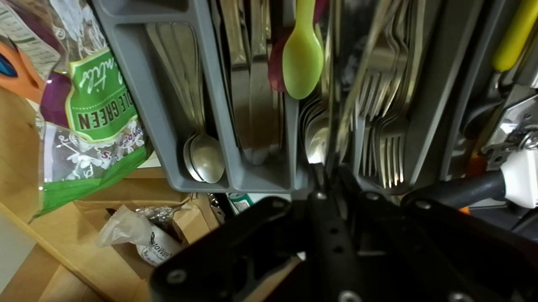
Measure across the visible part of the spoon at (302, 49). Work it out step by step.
True size ~ 2.9 cm
Opposite edges: (283, 49), (322, 49)
Size in the image = 322 - 283 = 39 px
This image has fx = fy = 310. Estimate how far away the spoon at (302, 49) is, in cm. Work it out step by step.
Distance from the camera = focal length * true size / size in the image = 310 * 2.9 / 39 = 23.1 cm
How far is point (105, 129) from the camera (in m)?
0.236
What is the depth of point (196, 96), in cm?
28.4
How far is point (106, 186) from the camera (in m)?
0.285
